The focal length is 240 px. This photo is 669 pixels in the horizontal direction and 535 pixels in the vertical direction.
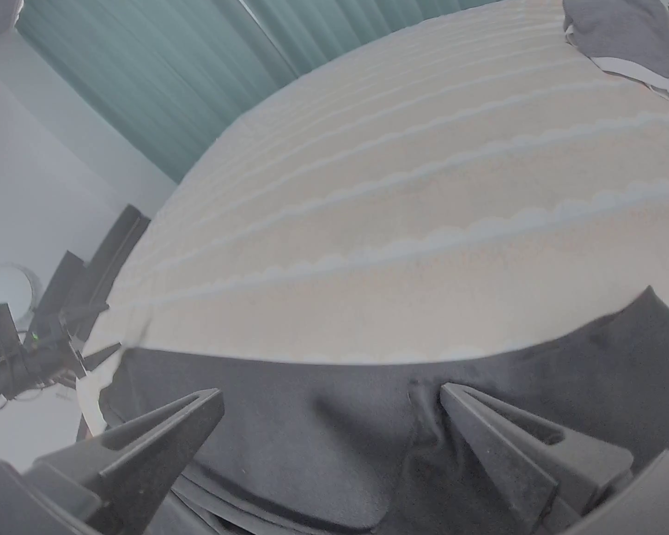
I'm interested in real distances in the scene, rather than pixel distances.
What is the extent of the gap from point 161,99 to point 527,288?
2.254 meters

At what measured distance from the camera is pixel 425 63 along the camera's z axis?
33.9 cm

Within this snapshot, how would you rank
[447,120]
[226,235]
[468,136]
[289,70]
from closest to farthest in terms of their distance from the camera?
[468,136], [447,120], [226,235], [289,70]

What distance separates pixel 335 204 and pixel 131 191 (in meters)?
2.427

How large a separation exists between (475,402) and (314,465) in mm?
88

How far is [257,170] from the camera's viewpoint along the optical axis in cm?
39.8

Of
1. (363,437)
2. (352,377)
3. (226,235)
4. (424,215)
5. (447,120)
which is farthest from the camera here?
(226,235)

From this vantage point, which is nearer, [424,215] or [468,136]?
[424,215]

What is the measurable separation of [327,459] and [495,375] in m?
0.091

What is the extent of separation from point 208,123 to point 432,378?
2.093m

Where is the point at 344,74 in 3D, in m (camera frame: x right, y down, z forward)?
(0.032, -0.519, 0.540)

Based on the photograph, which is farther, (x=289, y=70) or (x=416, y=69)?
(x=289, y=70)

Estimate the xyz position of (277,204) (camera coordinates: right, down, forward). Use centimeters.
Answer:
(-6.9, -7.6, 28.2)

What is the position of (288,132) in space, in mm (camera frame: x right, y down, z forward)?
(-91, -273, 441)

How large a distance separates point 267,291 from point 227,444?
0.124m

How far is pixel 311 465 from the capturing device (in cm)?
10.3

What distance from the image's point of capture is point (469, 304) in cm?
11.8

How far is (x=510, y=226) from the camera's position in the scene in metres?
0.128

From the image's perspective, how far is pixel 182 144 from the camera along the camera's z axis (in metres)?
1.687

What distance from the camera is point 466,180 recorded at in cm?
16.2

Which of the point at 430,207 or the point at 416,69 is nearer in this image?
the point at 430,207

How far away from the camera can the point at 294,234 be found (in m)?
0.231

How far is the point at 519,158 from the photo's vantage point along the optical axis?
0.147 metres
